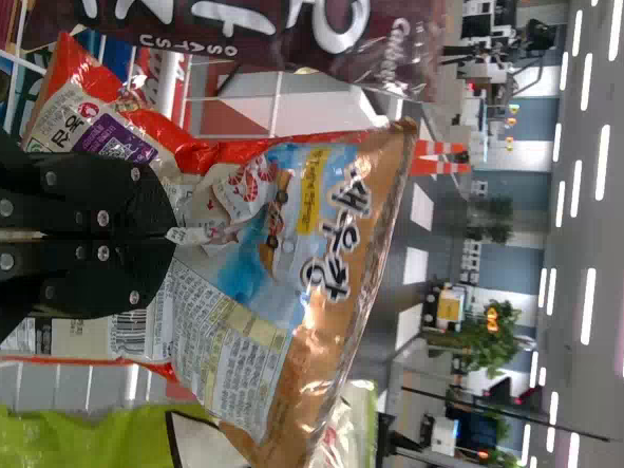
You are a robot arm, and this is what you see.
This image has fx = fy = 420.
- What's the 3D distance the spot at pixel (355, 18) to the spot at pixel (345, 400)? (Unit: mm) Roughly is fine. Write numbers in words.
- two hundred sixteen millimetres
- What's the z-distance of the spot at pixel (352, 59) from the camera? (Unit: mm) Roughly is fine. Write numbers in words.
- two hundred thirty-four millimetres
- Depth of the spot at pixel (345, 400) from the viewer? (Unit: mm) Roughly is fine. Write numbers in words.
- two hundred forty-two millimetres
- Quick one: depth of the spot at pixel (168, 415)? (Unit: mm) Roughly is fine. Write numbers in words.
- two hundred forty millimetres
